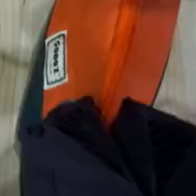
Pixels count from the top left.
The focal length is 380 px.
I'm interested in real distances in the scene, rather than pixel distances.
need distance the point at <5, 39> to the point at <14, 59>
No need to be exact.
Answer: 2 centimetres
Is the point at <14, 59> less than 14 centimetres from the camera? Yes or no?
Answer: no
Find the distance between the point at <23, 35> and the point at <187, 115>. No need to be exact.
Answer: 14 centimetres
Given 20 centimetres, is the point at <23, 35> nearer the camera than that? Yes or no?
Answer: no
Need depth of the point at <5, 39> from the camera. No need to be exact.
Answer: 28 centimetres
